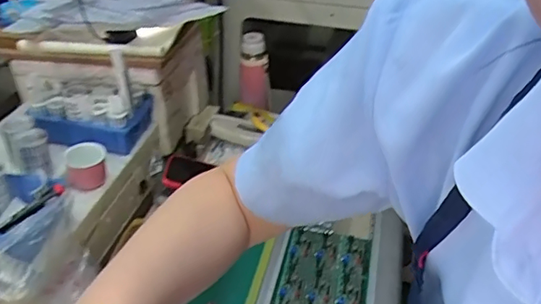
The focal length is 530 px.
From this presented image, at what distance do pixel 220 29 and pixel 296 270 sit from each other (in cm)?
69.5

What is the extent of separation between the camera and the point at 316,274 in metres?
0.78

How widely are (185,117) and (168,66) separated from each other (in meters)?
0.18

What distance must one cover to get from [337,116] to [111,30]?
2.074 feet

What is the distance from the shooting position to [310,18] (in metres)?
1.27

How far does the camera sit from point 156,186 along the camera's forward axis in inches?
40.44

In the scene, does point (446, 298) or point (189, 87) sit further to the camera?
point (189, 87)

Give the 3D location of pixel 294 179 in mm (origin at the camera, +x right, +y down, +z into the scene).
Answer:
(16, 18, 344)

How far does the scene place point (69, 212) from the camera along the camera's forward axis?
2.508 ft

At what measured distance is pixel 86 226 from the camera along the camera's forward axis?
82.5 centimetres

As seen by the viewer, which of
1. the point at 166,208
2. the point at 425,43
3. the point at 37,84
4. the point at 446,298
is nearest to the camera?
the point at 425,43

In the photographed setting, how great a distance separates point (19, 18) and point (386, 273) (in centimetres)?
76.0

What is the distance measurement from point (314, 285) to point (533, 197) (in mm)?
609

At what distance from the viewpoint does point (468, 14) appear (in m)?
0.25

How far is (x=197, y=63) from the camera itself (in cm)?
119.5

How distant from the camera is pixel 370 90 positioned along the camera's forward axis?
0.29 meters

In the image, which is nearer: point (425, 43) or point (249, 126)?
point (425, 43)

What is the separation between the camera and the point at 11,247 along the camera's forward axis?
65.5 centimetres

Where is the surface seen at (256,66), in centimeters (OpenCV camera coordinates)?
(-3.2, -19.5, 120.6)

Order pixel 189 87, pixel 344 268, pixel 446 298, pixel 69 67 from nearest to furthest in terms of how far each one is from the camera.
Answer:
pixel 446 298
pixel 344 268
pixel 69 67
pixel 189 87

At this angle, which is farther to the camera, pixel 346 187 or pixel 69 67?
pixel 69 67

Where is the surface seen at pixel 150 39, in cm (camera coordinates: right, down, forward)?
(-19.4, -18.1, 84.8)

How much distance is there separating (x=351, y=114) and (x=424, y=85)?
53 millimetres
